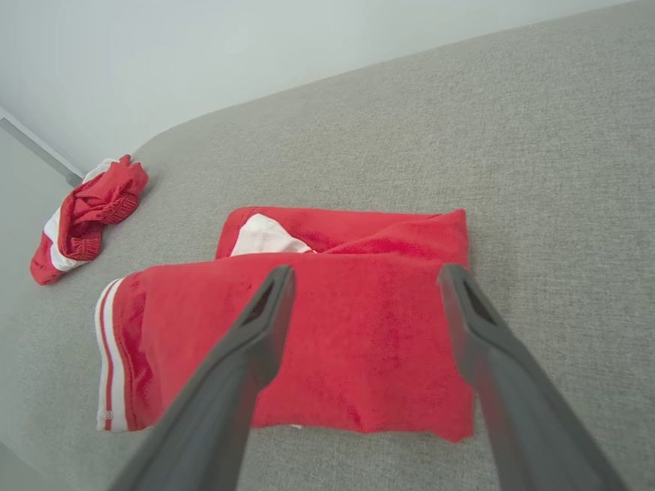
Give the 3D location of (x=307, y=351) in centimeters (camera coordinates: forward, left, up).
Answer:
(16.9, 0.8, -4.8)

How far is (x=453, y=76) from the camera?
0.312 metres

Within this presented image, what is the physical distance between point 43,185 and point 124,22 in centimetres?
72.0

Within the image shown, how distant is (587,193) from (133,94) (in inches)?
36.58

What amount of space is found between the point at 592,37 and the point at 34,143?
1402 mm

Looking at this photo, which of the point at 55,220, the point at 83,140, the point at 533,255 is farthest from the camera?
the point at 83,140

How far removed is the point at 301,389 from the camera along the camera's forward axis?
16.7 centimetres

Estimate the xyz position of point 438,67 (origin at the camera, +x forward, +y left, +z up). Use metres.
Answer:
(0.333, -0.103, 0.165)

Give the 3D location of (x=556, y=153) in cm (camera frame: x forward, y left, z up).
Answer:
(21.3, -13.8, 5.6)

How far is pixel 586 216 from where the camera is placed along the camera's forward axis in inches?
7.14

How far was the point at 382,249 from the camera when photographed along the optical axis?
7.12 inches

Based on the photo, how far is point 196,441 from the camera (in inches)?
2.41

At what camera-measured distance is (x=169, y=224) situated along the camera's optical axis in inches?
15.22

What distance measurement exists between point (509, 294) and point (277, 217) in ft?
0.503

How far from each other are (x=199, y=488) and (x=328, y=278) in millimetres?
119

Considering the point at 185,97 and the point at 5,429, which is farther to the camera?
the point at 185,97

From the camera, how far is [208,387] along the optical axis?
0.069m

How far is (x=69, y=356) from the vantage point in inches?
14.15

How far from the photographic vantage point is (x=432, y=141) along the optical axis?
10.64 inches

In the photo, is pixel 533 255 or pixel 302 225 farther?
pixel 302 225

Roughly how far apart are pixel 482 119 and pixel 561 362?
0.180 m

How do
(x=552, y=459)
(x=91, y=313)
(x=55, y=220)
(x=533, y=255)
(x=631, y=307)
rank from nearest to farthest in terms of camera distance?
(x=552, y=459) < (x=631, y=307) < (x=533, y=255) < (x=91, y=313) < (x=55, y=220)

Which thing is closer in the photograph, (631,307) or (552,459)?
(552,459)
